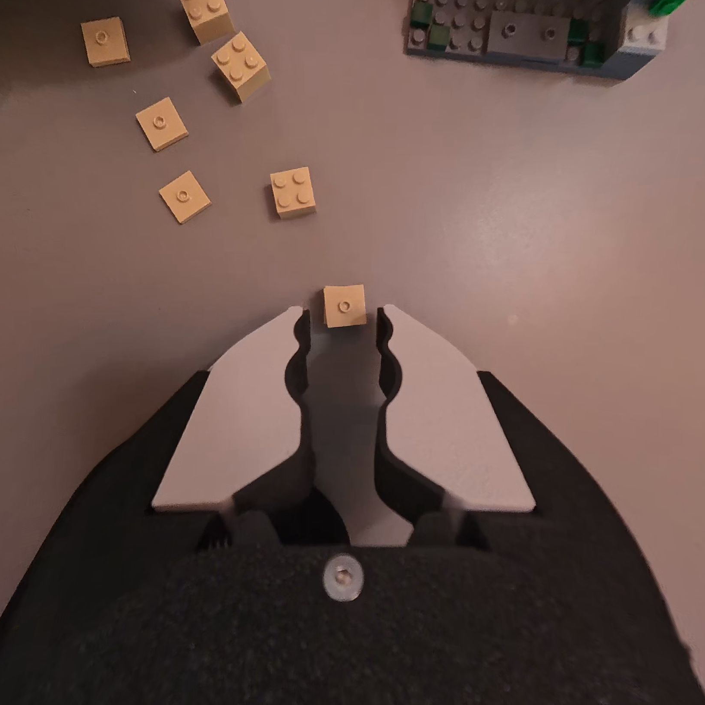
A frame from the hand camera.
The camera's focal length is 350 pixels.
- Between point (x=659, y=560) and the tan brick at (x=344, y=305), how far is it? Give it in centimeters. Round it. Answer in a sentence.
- The distance of the tan brick at (x=344, y=305) from point (x=659, y=560) is about 19 cm.
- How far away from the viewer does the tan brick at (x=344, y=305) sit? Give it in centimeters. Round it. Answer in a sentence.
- The tan brick at (x=344, y=305) appears at a camera distance of 14 cm.
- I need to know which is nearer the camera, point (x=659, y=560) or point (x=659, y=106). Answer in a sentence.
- When point (x=659, y=560) and point (x=659, y=106) are compared by distance to the camera, the closer is point (x=659, y=106).
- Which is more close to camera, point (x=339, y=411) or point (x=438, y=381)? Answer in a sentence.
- In the depth comparison of point (x=339, y=411) and point (x=438, y=381), the closer one is point (x=438, y=381).
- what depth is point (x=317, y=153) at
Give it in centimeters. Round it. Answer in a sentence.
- Looking through the camera, point (x=317, y=153) is about 15 cm away.
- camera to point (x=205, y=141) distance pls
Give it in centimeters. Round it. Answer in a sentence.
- Looking through the camera, point (x=205, y=141) is about 14 cm away.
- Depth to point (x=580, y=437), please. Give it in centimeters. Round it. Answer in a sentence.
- In camera coordinates, point (x=580, y=437) has a depth of 16 cm.
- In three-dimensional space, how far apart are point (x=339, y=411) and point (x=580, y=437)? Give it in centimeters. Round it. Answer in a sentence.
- Point (x=339, y=411) and point (x=580, y=437) sit about 11 cm from each other.
